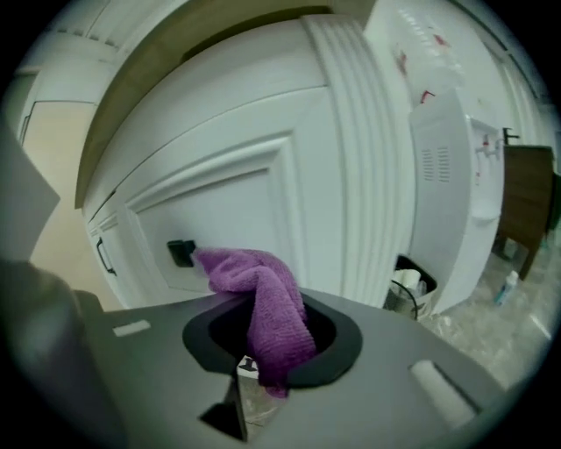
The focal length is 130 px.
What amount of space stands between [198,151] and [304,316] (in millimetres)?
141

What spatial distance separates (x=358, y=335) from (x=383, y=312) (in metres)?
0.025

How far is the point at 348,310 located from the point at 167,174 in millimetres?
173

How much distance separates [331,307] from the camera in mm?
68

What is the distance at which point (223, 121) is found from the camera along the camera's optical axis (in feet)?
0.266

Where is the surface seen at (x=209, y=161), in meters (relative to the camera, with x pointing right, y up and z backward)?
(-0.055, 0.047, -0.091)

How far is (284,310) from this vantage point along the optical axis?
0.065 meters

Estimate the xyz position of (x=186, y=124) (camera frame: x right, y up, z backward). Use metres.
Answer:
(-0.079, 0.083, -0.083)

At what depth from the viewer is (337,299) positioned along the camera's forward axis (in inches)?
2.97

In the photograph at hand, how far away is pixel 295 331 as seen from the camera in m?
0.057

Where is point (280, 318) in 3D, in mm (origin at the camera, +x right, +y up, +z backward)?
(0, -52, -62)

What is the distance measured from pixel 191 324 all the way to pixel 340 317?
0.252 feet

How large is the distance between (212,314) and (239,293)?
25 millimetres

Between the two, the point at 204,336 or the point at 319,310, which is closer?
the point at 204,336

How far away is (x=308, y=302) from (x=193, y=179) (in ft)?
0.414

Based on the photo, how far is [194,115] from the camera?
8.1cm

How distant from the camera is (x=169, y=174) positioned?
95mm

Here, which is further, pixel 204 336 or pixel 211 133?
pixel 211 133

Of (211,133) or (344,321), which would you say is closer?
(344,321)

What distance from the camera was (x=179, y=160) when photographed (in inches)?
3.60

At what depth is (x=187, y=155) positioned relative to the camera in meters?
0.090
